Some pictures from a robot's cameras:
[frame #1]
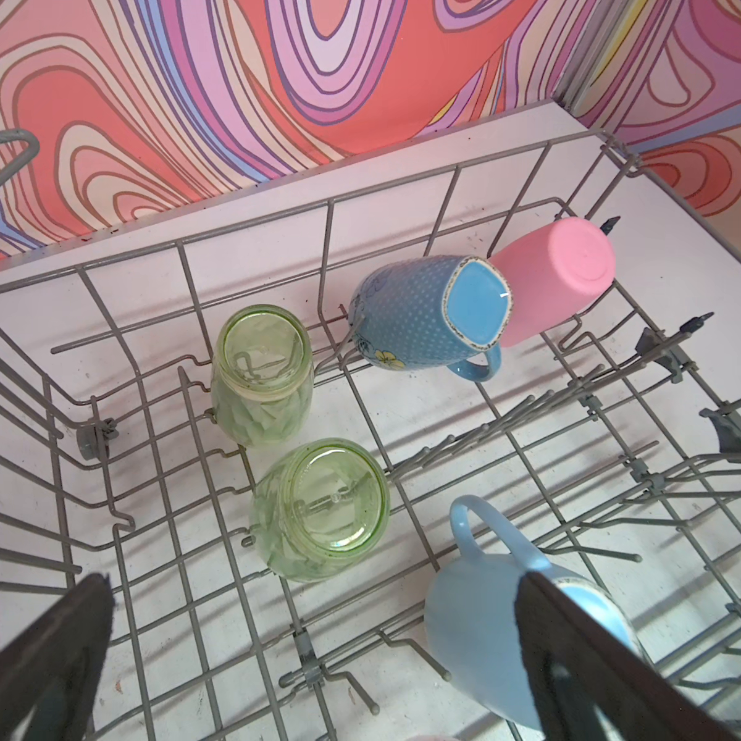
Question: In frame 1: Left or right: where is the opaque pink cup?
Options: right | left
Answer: right

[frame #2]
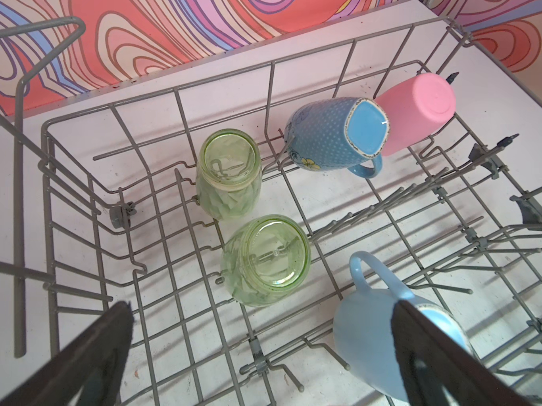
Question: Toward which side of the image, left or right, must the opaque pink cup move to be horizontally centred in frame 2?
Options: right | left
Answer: left

